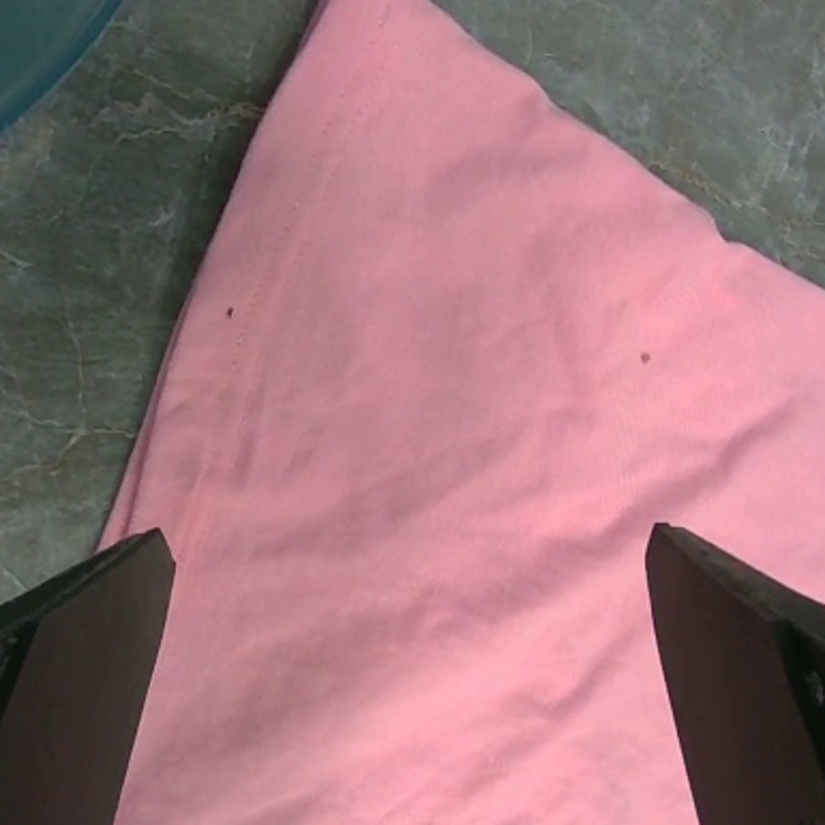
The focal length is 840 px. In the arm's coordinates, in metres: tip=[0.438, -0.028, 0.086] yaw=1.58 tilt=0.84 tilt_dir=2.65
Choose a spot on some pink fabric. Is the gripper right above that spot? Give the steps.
Pink fabric: pixel (472, 354)
Where the gripper would land: (274, 479)
Error right in the picture ≈ 0.056 m
Error up in the picture ≈ 0.029 m
Picture right, in the arm's axes = (cos(yaw), sin(yaw)) = (cos(1.58), sin(1.58)) = (-0.009, 1.000)
Picture up, in the arm's axes = (-sin(yaw), cos(yaw)) = (-1.000, -0.009)
Move = error right × picture right + error up × picture up = 0.056 × (-0.009, 1.000) + 0.029 × (-1.000, -0.009) = (-0.030, 0.056) m
Target = tip + move = (0.438, -0.028) + (-0.030, 0.056) = (0.408, 0.028) m
Distance to move = √((-0.030)² + 0.056²) = 0.064 m
Lined up (within 0.02 m)? 0.064 ≥ 0.02, so no
